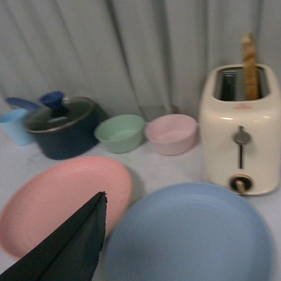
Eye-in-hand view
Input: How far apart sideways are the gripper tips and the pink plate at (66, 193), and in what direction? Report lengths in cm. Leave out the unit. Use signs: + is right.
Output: -22.6
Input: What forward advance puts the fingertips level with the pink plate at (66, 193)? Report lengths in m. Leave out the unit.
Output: 0.280
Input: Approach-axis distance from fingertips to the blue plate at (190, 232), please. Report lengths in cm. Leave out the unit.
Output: 17.0
